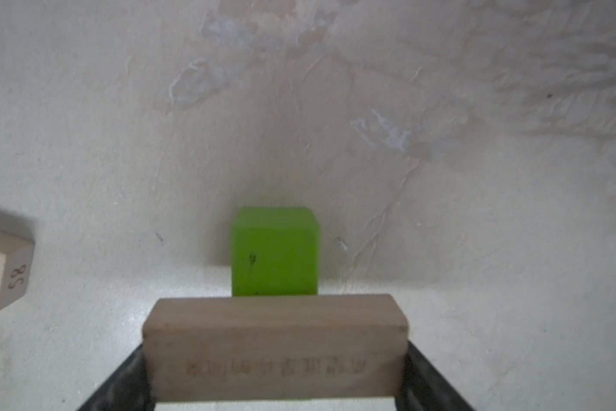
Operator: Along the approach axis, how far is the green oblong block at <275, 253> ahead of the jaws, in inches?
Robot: 0.7 in along the approach axis.
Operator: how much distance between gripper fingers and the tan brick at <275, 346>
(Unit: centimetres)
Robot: 1.8 cm in a straight line.
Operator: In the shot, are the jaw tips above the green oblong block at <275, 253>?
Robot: No.
